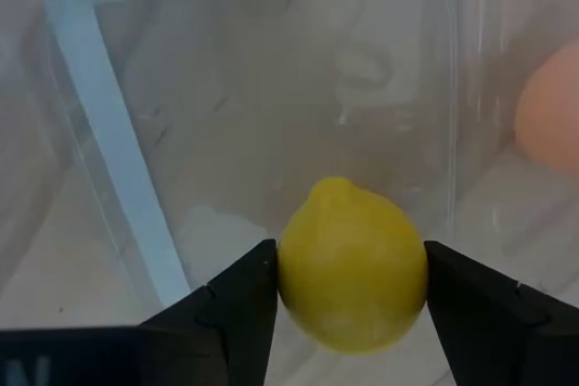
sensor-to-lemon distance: 3 in
